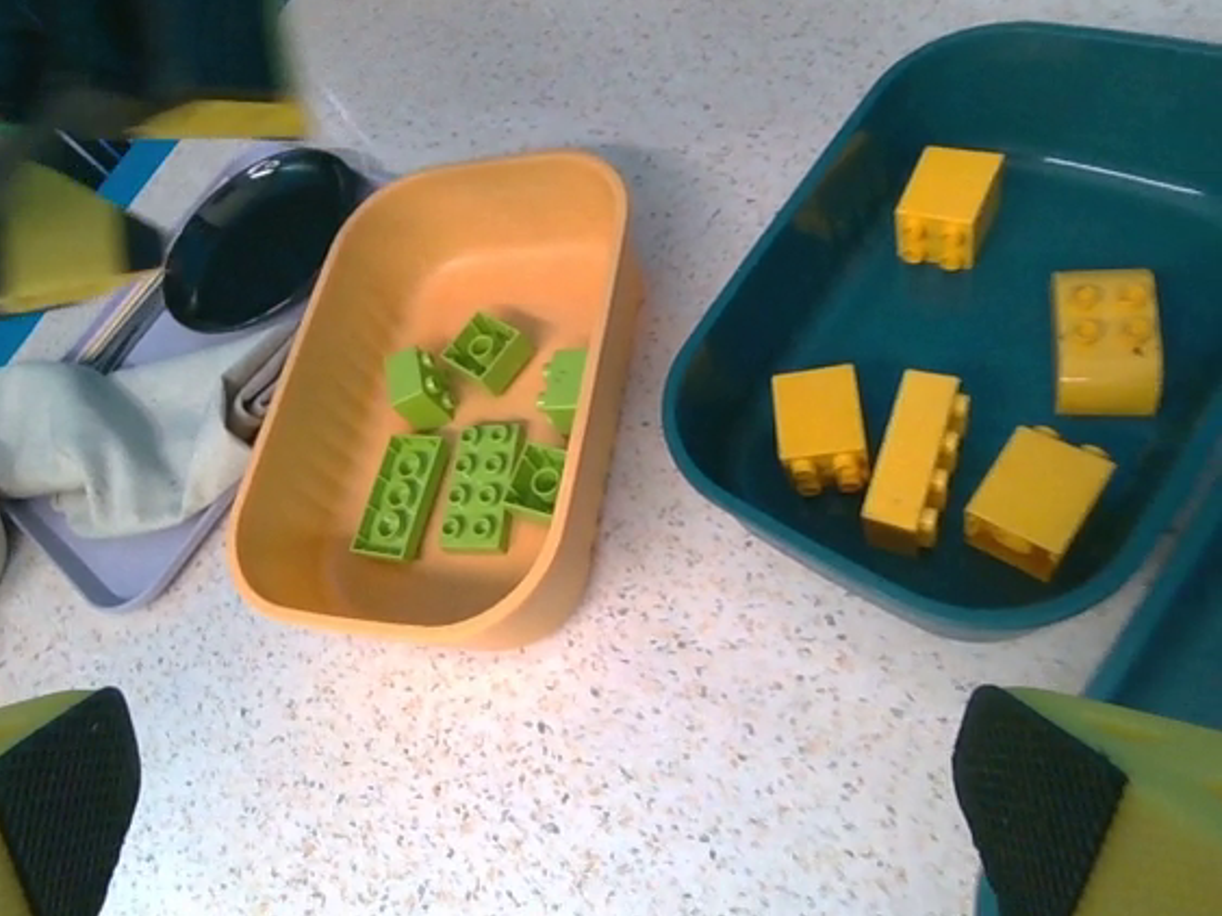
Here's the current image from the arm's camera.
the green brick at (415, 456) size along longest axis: 2.5 in
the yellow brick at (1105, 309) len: 2.3 in
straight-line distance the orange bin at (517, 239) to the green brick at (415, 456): 5.3 in
